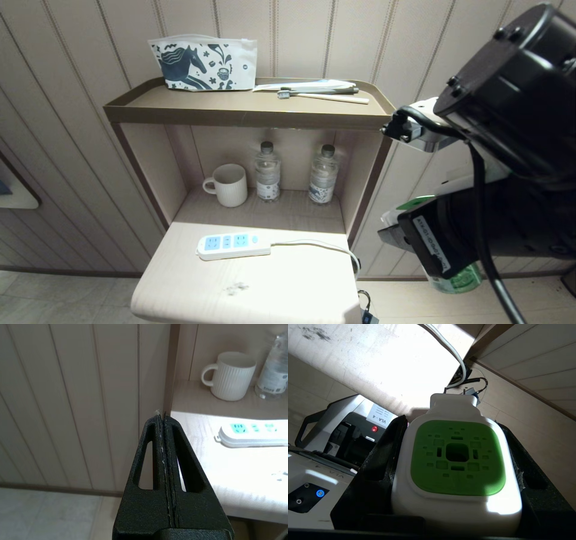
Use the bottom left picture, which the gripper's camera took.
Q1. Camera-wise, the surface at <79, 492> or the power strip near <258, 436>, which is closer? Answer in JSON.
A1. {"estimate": "power strip near <258, 436>"}

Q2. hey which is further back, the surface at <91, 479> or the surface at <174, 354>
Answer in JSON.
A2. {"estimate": "surface at <91, 479>"}

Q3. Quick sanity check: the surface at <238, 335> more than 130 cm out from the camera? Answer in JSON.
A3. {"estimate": false}

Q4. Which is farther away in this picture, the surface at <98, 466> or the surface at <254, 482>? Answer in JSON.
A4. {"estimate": "surface at <98, 466>"}

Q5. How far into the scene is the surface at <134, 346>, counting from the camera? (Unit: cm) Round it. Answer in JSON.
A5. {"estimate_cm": 60}

